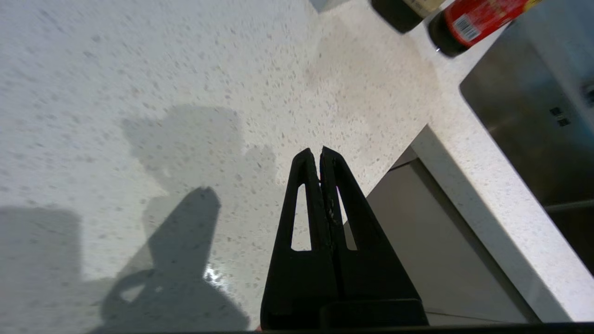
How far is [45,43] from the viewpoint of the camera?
0.614 feet

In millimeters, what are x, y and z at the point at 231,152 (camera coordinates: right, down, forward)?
(-48, -14, 220)

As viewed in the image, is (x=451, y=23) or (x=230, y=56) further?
(x=451, y=23)

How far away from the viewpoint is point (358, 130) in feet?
0.917

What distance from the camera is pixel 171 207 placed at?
194mm

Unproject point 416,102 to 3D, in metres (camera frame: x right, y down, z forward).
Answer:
(0.130, -0.076, 0.327)

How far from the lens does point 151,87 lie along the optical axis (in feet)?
0.677

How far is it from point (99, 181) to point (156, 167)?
3.3 centimetres

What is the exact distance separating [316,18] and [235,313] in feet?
0.879

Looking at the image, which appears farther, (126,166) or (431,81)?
(431,81)

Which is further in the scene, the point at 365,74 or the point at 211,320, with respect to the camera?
the point at 365,74

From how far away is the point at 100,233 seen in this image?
0.574 feet

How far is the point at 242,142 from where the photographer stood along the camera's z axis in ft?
0.740

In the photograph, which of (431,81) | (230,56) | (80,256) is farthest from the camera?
(431,81)

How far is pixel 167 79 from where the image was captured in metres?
0.212

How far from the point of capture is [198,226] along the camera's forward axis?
0.199 m

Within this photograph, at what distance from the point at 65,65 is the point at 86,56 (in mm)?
13

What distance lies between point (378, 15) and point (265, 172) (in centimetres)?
23.5

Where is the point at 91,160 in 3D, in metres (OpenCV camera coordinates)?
(-0.124, -0.007, 0.181)

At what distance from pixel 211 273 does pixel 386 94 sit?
9.34 inches

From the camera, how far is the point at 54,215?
16.9 centimetres

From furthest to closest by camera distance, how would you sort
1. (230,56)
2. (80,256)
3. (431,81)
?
1. (431,81)
2. (230,56)
3. (80,256)
